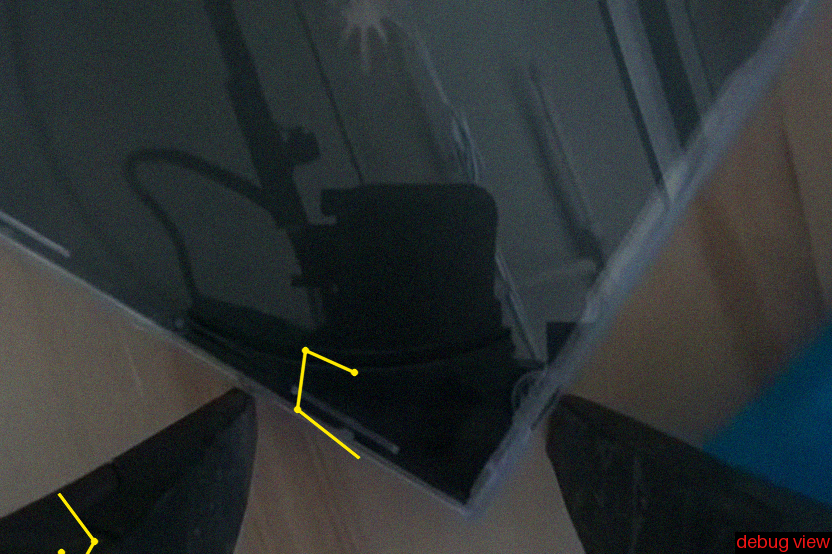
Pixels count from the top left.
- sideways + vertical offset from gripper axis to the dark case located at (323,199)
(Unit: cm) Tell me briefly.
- Shift 1.7 centimeters left and 4.0 centimeters up.
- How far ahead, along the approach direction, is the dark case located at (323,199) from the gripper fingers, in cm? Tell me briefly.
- 1.0 centimeters or so.
